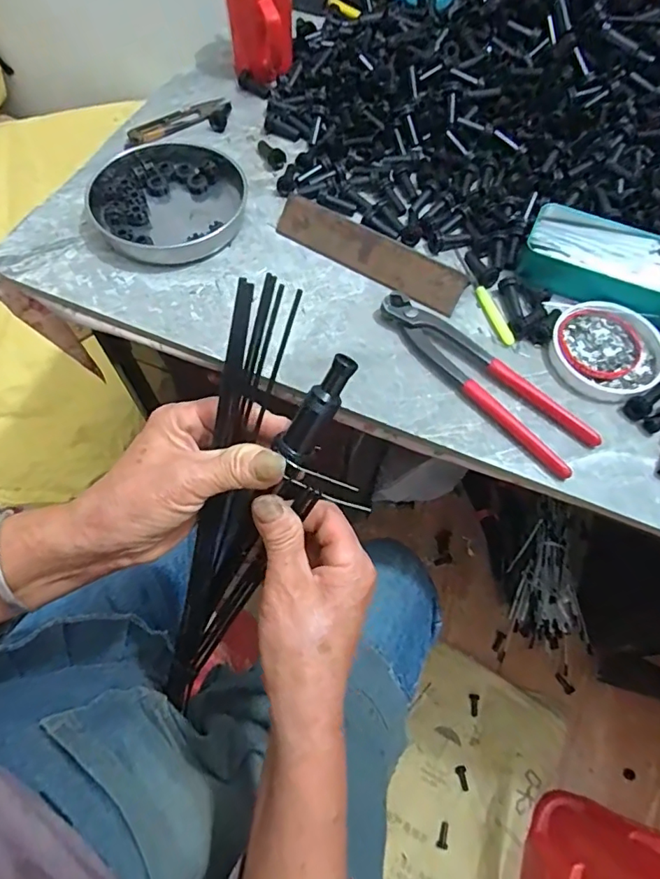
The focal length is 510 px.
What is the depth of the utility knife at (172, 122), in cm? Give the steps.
Edges: (127, 132), (229, 114)
Real size across the line of sight ≈ 10.9 cm
Size in pixels = √((229 - 127)² + (132 - 114)²) = 104 px
Distance = focal length · real size / size in pixels = 510 · 10.9 / 104 = 53.5 cm
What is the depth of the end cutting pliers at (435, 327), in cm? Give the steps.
Edges: (387, 295), (592, 448)
Real size across the line of sight ≈ 20.1 cm
Size in pixels = √((592 - 387)² + (448 - 295)²) = 256 px
Distance = focal length · real size / size in pixels = 510 · 20.1 / 256 = 40.0 cm
